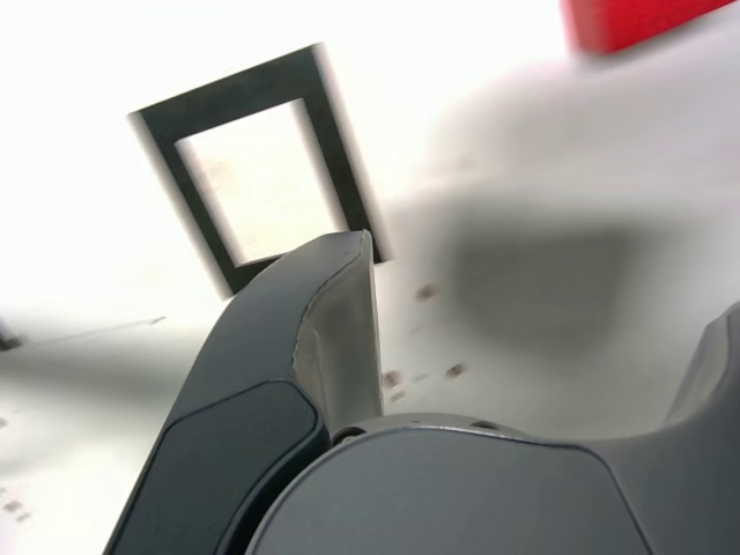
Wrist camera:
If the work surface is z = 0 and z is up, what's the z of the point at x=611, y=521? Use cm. It's 18 cm up.
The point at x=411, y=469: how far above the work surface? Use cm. It's 17 cm up.
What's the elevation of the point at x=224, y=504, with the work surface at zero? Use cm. It's 17 cm up.
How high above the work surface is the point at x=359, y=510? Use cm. Its height is 18 cm.
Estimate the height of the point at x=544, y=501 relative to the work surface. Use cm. It's 17 cm up.
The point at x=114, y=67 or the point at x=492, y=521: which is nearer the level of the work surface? The point at x=114, y=67 is lower.
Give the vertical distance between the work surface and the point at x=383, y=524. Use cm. It's 18 cm up.
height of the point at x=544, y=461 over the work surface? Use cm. It's 17 cm up.
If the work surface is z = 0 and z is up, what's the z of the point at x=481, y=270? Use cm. Its height is 0 cm.
